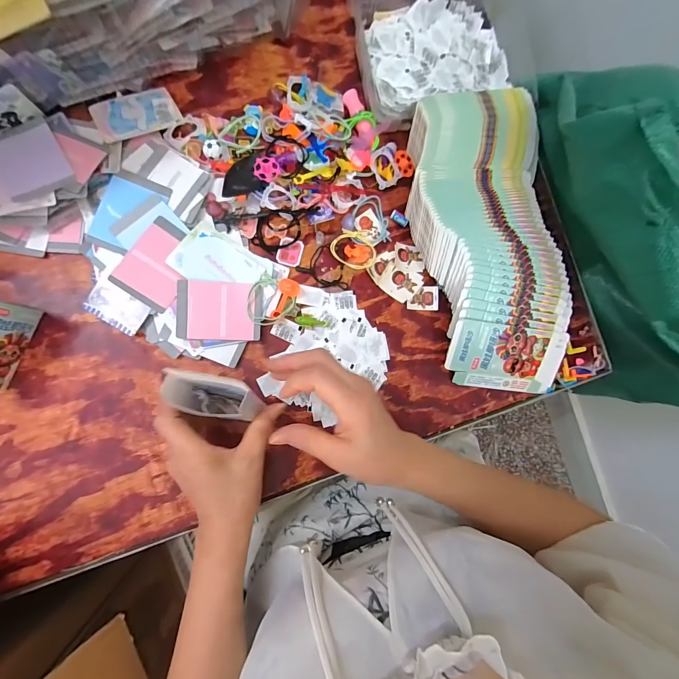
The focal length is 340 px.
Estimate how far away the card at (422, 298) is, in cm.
42.2
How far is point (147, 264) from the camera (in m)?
0.36
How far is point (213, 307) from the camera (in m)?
0.37
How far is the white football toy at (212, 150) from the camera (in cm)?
38.4
